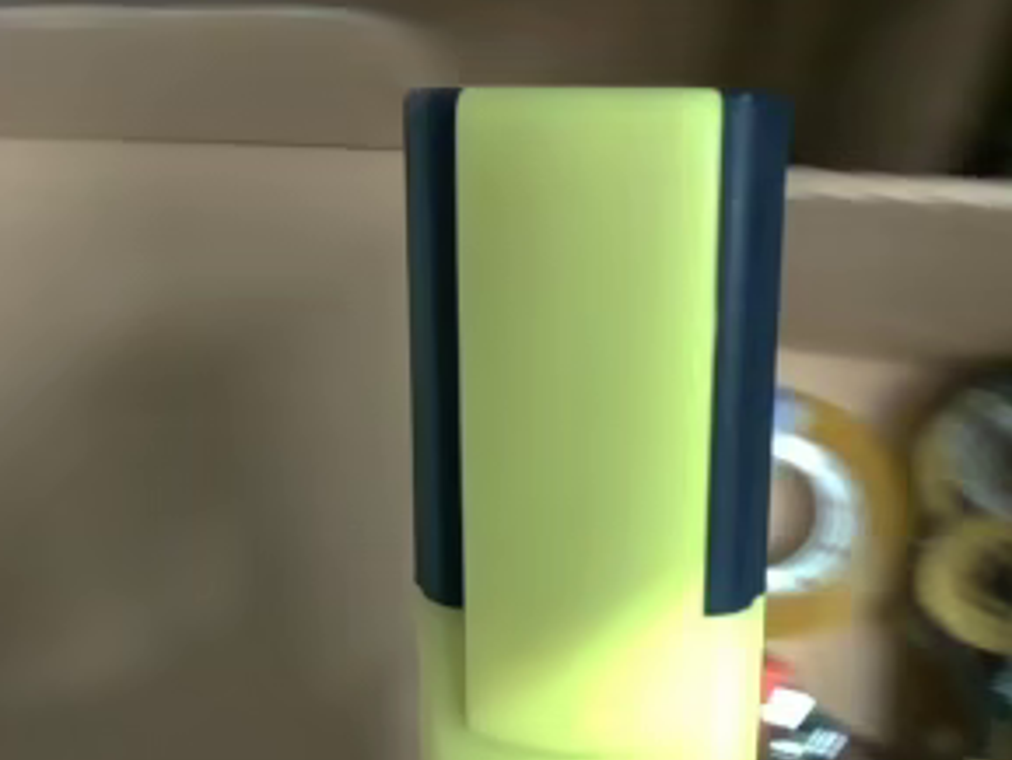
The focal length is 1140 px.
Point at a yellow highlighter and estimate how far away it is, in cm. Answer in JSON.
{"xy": [590, 194], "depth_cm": 6.7}
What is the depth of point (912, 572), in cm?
24.5
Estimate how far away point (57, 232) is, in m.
0.209
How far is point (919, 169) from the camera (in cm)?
27.3
